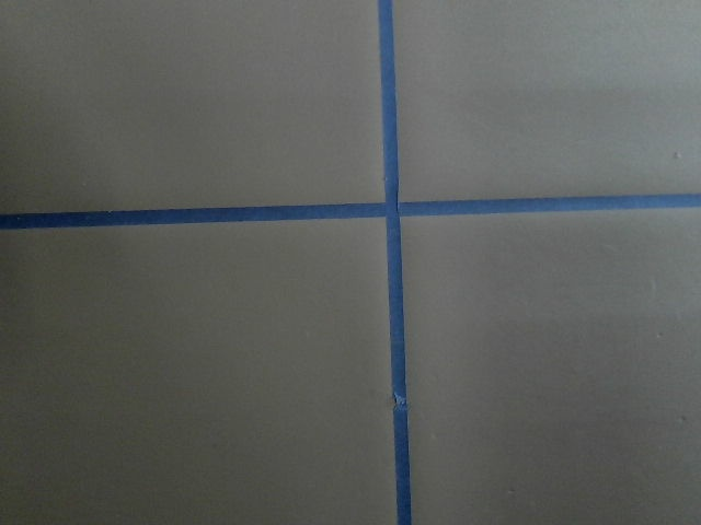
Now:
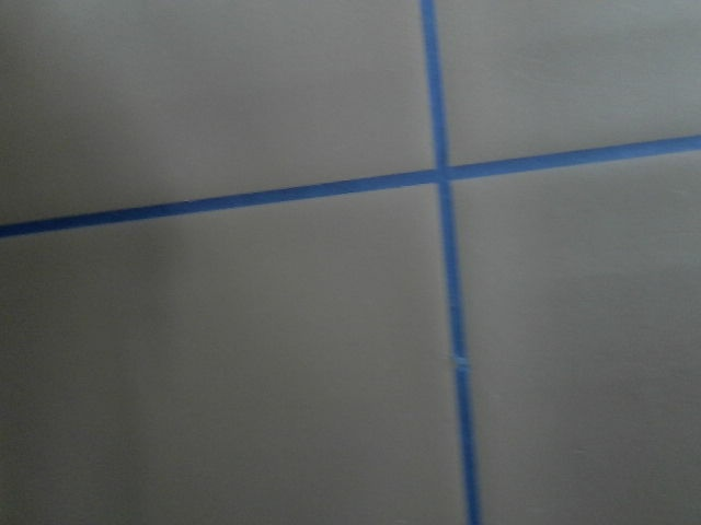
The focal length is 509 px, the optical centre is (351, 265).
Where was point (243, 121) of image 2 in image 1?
[182, 131]
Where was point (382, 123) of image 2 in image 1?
[334, 149]
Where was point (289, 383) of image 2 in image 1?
[214, 421]
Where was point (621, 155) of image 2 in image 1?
[560, 206]
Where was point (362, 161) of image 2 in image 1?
[309, 187]
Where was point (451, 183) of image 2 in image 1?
[400, 218]
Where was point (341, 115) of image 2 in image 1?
[290, 137]
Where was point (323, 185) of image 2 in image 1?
[267, 208]
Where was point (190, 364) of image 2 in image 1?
[98, 398]
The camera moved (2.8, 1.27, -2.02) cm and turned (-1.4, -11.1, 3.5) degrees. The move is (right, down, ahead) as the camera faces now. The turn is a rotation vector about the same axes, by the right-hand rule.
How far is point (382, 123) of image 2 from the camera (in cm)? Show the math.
Same point in image 1: (334, 149)
Lens distortion: small
Without the rotation = (334, 149) rotated by (1.4, 11.1, -3.5) degrees = (426, 133)
Parallax in x = 426 - 382 = 44 px
Pixels from centre = 426 - 351 = 75 px
Depth = (focal length · move right - pixels from centre · move ahead) / parallax = (509 · 2.8 - 75 · (-2.02)) / 44 = (1425.2 - (-151.5)) / 44 = 1576.7 / 44 = 35.8 cm
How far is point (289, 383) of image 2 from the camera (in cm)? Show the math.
Same point in image 1: (214, 421)
Lens distortion: small
Without the rotation = (214, 421) rotated by (1.4, 11.1, -3.5) degrees = (325, 408)
Parallax in x = 325 - 289 = 36 px
Pixels from centre = 325 - 351 = -26 px
Depth = (focal length · move right - pixels from centre · move ahead) / parallax = (509 · 2.8 - (-26) · (-2.02)) / 36 = (1425.2 - 52.52) / 36 = 1372.68 / 36 = 38.1 cm
